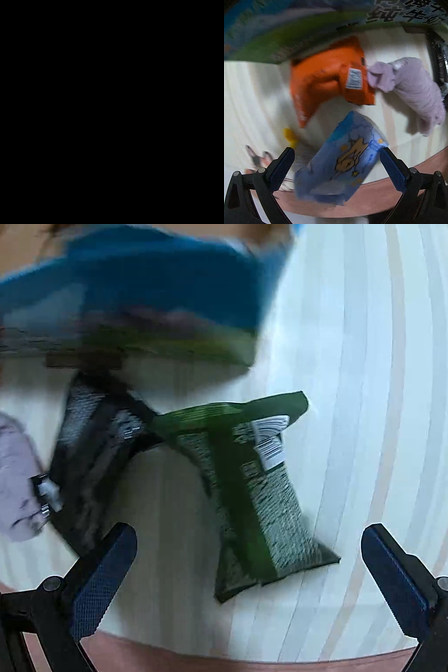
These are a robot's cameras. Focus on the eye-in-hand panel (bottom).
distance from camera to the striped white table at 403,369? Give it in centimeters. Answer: 15.0 cm
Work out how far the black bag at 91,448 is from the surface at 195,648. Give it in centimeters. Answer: 17.5 cm
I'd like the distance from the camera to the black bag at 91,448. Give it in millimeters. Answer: 146 mm
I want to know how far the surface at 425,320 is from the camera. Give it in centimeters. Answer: 14.4 cm
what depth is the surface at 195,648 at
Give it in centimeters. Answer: 17.9 cm
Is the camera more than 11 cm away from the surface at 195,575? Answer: Yes
